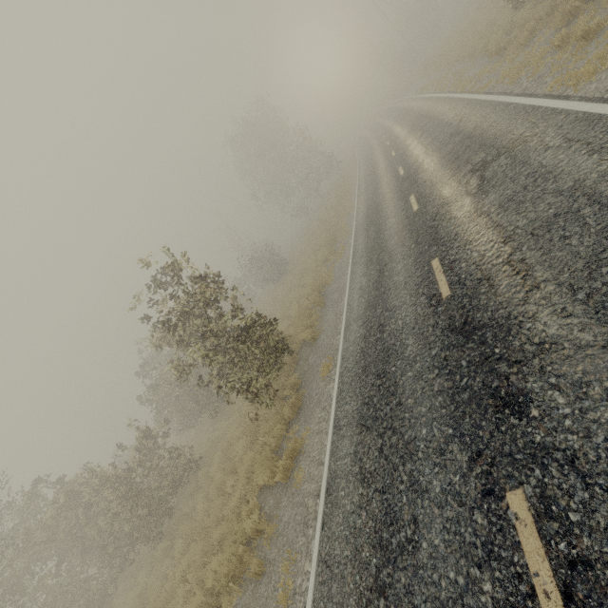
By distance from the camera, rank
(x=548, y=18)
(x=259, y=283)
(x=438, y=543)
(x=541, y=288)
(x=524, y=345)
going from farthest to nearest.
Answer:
(x=259, y=283)
(x=548, y=18)
(x=541, y=288)
(x=524, y=345)
(x=438, y=543)

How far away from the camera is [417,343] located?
577cm

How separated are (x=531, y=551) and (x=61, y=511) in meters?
17.9

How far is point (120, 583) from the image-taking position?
15094mm

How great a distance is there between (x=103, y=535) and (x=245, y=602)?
11907mm

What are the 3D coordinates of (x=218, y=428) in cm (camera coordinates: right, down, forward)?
(-479, 704, 1714)

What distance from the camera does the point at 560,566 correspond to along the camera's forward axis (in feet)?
8.09

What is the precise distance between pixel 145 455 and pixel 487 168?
1681 centimetres

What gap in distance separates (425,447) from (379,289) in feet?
16.9

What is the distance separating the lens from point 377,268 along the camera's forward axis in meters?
9.86

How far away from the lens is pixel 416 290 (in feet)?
22.7

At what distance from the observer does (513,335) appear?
407 cm

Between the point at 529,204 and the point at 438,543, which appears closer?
the point at 438,543

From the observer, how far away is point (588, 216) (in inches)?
165

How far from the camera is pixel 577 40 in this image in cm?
746

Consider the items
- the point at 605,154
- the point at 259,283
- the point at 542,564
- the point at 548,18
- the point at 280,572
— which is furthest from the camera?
the point at 259,283

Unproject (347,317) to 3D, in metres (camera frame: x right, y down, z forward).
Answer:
(1.41, 0.45, 9.90)

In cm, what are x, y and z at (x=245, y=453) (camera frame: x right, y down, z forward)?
(-208, 533, 1084)

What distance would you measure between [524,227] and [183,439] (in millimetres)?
28262

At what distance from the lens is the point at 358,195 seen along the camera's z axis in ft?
69.5

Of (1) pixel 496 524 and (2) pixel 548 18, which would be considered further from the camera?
(2) pixel 548 18
